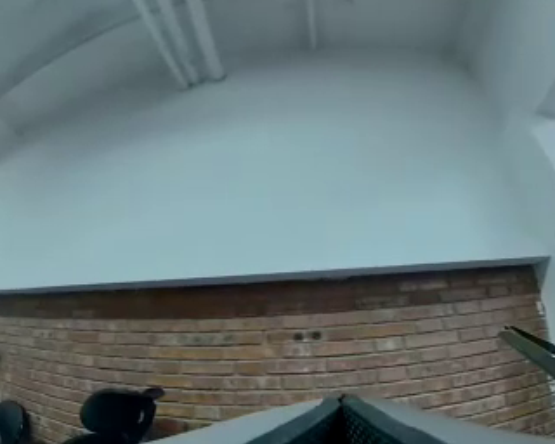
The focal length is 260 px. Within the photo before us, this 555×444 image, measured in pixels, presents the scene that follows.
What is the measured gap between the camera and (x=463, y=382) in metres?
0.70

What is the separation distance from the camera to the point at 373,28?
152.6 centimetres

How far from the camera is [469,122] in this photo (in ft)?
3.85

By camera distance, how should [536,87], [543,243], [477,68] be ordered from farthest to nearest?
[477,68], [536,87], [543,243]

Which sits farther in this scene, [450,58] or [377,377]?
[450,58]

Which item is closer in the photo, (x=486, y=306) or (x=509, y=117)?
(x=486, y=306)

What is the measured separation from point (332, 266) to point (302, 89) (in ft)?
3.49

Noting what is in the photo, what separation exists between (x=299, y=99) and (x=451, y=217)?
992mm

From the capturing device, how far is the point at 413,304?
0.89 m

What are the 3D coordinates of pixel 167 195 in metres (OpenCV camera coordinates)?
(-0.507, -0.131, 1.211)

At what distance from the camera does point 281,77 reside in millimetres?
1540

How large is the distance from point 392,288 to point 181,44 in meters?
1.72

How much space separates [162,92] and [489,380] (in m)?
2.38

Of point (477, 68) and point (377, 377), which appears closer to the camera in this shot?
point (377, 377)

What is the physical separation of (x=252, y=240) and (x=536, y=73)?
1.56m

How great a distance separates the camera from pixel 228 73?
165.9 centimetres

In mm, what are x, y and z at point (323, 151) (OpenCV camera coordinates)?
(201, -324, 1182)

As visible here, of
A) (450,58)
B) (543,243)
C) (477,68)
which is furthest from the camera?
(450,58)

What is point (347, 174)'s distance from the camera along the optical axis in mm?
1097

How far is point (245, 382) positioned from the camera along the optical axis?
86.9cm

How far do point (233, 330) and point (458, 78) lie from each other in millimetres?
1947

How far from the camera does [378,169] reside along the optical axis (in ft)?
3.57

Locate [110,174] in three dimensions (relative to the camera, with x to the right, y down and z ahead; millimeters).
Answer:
(-916, -279, 1379)
